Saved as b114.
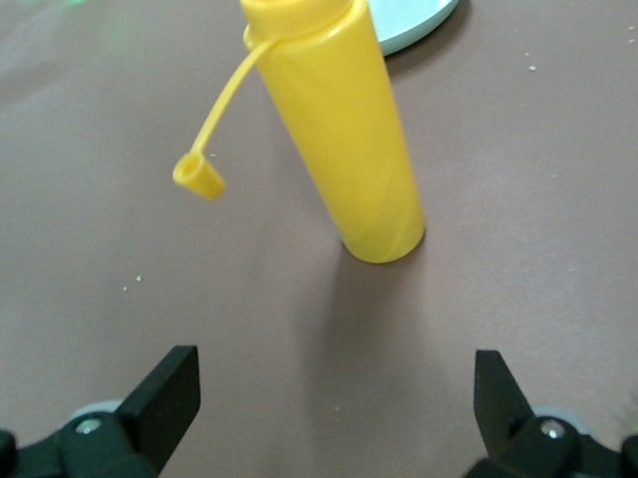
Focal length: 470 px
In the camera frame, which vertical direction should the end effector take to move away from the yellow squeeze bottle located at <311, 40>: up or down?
down
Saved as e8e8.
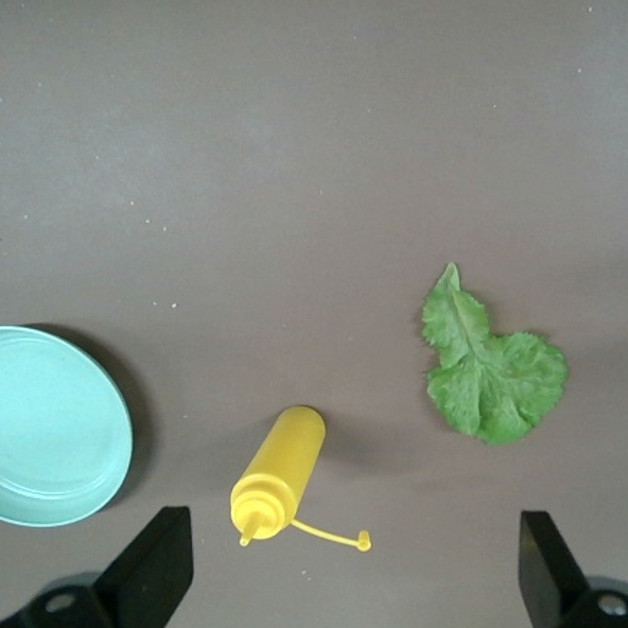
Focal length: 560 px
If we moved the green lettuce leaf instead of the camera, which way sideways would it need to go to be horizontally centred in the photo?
left
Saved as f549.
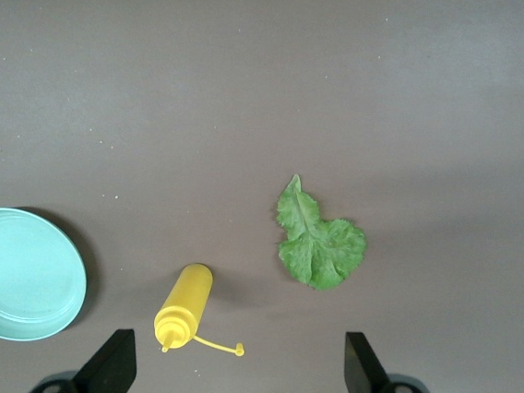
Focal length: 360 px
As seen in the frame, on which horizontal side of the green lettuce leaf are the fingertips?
left
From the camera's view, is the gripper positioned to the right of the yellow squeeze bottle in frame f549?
Yep
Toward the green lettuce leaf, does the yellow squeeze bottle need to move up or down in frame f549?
up
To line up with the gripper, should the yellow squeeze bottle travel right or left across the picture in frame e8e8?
right
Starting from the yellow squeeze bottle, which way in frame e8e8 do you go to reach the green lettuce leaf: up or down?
up
